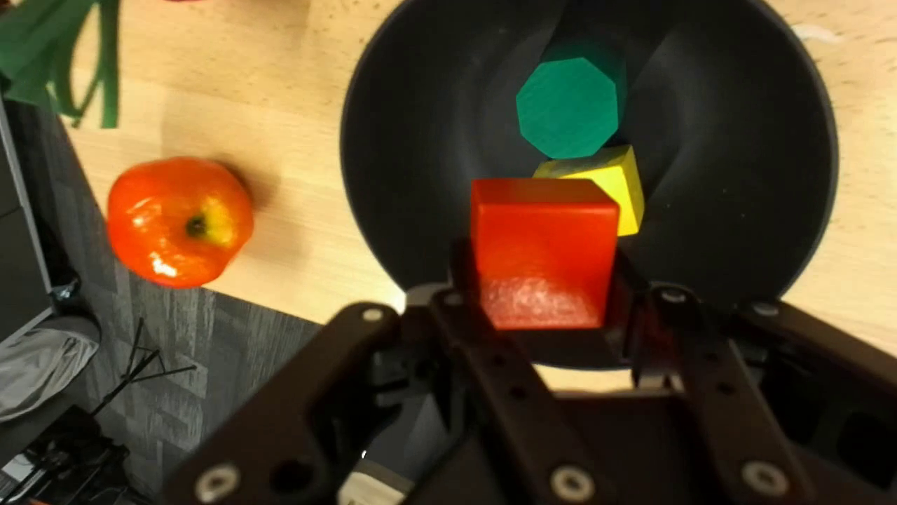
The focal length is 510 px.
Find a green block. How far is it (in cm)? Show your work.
Pixel: (571, 95)
Opposite edges: (516, 101), (624, 101)
Apparent span = 624 - 516 = 108 px
True span ≈ 3.9 cm
Distance = focal length * true span / apparent span = 510 * 3.9 / 108 = 18.4 cm
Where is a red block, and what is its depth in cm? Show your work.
Pixel: (543, 219)
Opposite edges: (545, 179), (545, 328)
Apparent span = 328 - 179 = 149 px
True span ≈ 4.5 cm
Distance = focal length * true span / apparent span = 510 * 4.5 / 149 = 15.4 cm
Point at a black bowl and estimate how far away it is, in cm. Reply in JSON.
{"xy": [727, 128], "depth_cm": 20.1}
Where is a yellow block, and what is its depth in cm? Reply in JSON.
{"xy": [608, 167], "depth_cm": 20.2}
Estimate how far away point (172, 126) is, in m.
0.318
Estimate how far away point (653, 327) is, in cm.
11.4
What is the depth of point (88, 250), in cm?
210.6
